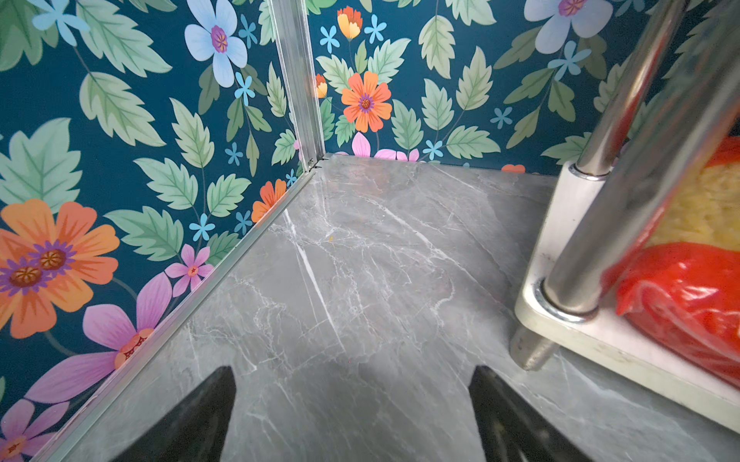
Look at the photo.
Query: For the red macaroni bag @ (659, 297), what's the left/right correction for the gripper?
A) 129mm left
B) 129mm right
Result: B) 129mm right
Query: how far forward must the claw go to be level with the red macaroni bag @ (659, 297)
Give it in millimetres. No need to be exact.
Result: 23mm.
